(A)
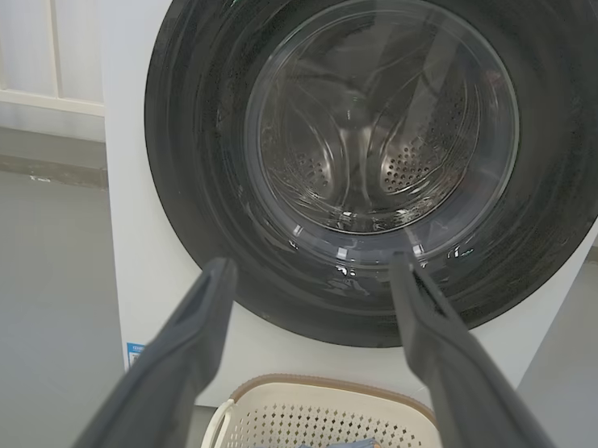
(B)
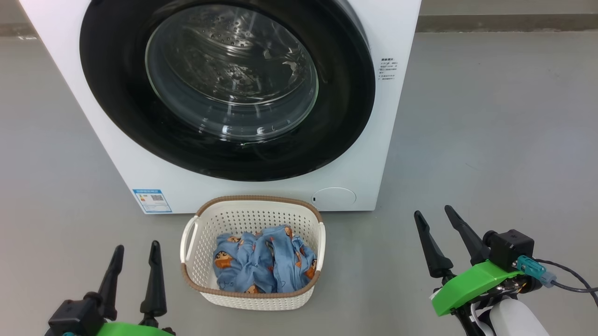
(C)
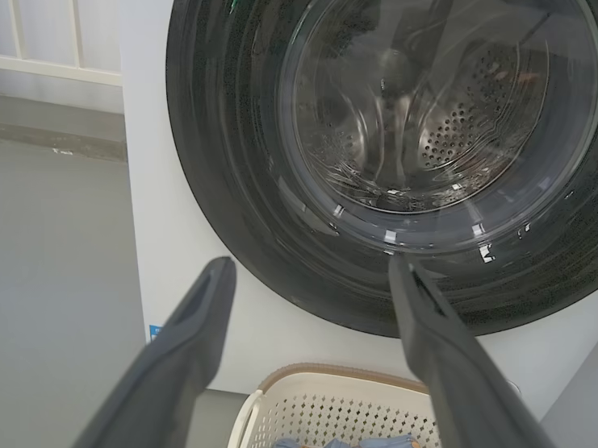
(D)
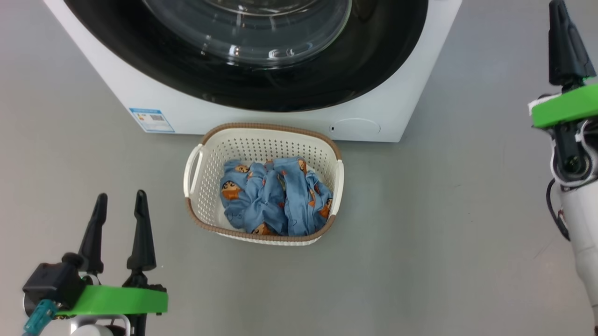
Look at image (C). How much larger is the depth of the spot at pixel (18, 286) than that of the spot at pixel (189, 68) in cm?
39
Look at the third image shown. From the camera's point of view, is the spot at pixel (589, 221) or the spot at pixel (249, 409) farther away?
spot at pixel (249, 409)
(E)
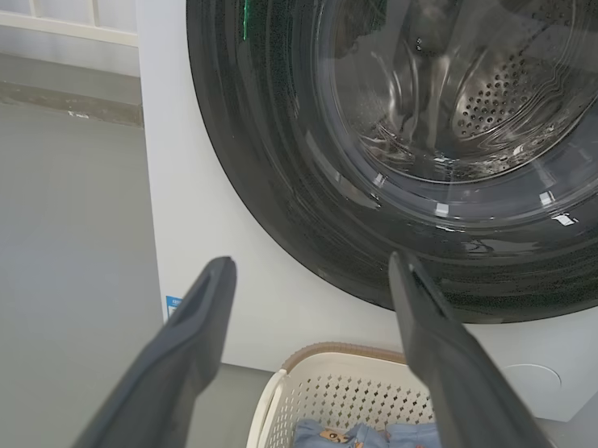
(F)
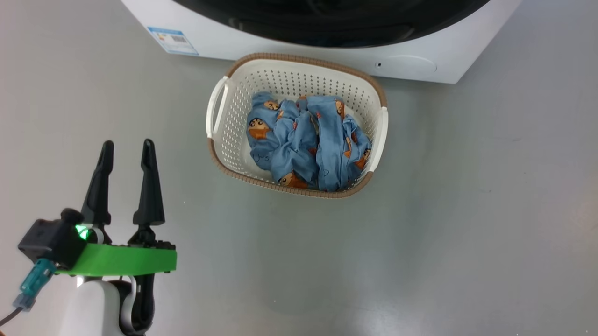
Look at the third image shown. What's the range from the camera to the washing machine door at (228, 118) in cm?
35
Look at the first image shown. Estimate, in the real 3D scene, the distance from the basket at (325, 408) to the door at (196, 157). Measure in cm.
37
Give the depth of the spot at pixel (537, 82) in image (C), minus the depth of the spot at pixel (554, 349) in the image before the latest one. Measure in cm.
-12
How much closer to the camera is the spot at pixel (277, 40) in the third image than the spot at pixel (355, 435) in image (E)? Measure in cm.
12
